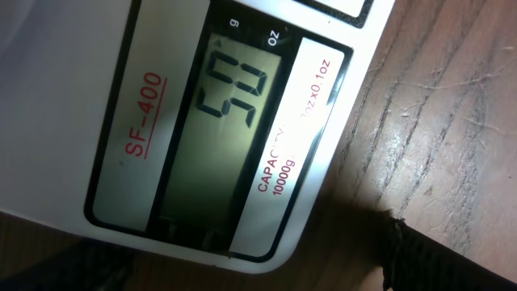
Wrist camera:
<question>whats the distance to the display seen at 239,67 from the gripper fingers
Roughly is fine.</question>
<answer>My estimate: 6 cm.</answer>
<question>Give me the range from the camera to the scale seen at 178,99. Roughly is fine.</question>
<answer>Close to 7 cm.</answer>
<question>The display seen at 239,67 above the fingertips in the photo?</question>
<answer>Yes.</answer>
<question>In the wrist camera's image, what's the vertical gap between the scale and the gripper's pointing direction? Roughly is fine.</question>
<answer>Just 5 cm up.</answer>
